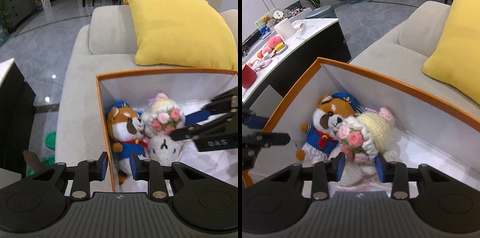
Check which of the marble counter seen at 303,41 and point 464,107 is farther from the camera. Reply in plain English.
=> Looks like the marble counter seen at 303,41.
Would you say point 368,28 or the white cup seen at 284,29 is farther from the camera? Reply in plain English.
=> Point 368,28 is deeper.
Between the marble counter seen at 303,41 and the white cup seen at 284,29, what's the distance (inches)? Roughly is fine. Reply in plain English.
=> Around 9 inches.
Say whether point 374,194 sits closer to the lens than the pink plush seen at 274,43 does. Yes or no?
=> Yes
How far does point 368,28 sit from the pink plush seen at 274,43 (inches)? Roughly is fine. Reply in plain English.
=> ~38 inches
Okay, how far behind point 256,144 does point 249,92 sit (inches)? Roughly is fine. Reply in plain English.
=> Point 249,92 is 14 inches farther back.
